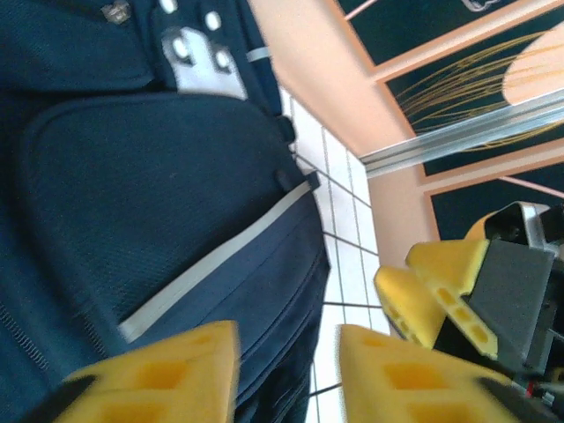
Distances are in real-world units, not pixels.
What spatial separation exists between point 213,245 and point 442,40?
475 mm

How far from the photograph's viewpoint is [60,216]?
0.138 meters

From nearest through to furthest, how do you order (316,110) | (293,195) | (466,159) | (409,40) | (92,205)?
(92,205), (293,195), (409,40), (316,110), (466,159)

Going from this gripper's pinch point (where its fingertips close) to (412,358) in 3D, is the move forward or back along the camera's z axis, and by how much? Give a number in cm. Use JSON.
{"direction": "back", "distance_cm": 2.3}

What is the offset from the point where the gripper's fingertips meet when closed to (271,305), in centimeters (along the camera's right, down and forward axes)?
(-0.7, 2.5, 13.1)

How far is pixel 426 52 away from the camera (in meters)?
0.511

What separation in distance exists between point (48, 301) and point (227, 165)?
0.139 m

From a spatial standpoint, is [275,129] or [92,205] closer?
[92,205]

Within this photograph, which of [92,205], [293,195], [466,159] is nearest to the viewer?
[92,205]

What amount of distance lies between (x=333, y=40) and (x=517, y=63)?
1.030 ft

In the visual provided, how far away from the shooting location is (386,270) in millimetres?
247

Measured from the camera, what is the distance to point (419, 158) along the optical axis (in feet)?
2.440

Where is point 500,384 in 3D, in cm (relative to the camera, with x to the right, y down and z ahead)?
(4.0, 3.1, 6.2)

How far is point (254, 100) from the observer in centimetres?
34.3

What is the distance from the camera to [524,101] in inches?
25.25

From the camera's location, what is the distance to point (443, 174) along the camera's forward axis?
28.43 inches

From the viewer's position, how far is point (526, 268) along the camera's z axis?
0.173 meters

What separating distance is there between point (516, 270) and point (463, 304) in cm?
3.2

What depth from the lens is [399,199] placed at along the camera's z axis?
0.759m

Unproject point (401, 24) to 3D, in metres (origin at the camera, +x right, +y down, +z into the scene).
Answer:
(0.161, -0.252, 0.461)

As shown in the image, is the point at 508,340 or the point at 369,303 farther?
the point at 369,303

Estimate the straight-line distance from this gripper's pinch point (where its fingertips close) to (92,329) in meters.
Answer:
0.088

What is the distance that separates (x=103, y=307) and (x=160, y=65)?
0.532ft

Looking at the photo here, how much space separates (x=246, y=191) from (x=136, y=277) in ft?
0.362

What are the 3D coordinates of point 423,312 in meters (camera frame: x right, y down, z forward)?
(0.096, 0.066, 0.232)

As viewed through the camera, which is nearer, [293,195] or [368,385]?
[368,385]

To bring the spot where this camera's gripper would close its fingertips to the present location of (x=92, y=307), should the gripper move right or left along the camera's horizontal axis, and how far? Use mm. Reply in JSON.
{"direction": "left", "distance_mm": 76}
